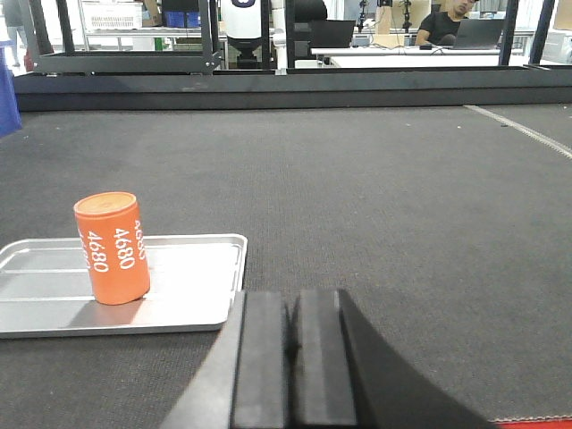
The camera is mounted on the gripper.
Operator: Say someone nudges the orange capacitor straight toward the middle of the picture. Would it slide left or right?
Robot: right
Operator: If the robot shifts sideways to the camera's left, does it go away from or toward the blue bin at (14, 124)?
Robot: toward
